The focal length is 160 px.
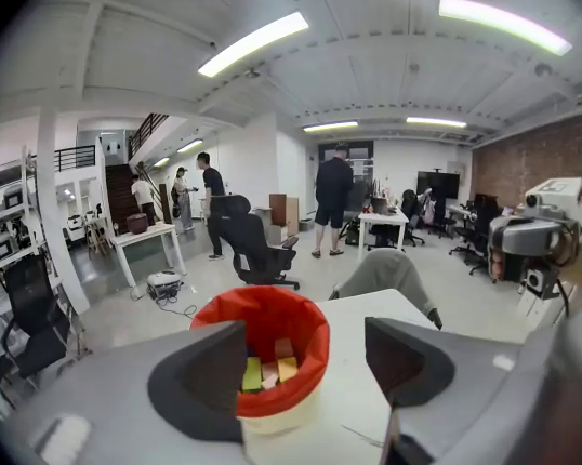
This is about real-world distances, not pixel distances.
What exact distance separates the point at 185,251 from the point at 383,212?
365.7 centimetres

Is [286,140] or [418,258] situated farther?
[286,140]

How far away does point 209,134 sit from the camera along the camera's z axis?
13.148ft

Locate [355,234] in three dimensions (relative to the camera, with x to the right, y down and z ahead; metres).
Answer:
(1.272, 0.025, 3.045)

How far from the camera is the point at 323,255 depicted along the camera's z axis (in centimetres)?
272.4

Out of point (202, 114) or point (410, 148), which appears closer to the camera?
point (202, 114)

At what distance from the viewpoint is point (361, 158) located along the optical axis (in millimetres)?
4664

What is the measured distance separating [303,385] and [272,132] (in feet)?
12.764

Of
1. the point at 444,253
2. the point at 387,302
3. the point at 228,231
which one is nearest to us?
the point at 387,302

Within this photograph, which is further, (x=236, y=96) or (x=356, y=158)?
(x=356, y=158)

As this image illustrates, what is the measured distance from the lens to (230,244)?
4.693 ft

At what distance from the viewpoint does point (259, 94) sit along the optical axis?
7.976 ft

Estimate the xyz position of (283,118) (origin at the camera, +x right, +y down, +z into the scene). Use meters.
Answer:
(-0.203, -2.628, 3.325)

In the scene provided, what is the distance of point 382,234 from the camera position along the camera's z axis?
8.094 feet

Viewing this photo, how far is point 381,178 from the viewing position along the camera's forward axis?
4.430m

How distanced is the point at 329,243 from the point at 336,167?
1.598 metres

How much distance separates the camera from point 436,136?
296.4 centimetres

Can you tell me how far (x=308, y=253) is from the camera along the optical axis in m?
2.840

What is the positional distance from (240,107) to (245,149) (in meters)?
0.984

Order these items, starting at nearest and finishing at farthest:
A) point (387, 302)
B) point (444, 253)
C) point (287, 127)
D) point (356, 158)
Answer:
point (387, 302) < point (444, 253) < point (287, 127) < point (356, 158)

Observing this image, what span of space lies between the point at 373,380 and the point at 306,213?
481.1 centimetres

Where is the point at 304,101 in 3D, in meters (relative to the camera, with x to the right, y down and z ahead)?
(0.216, -2.628, 2.737)

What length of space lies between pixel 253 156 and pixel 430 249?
4.303 m
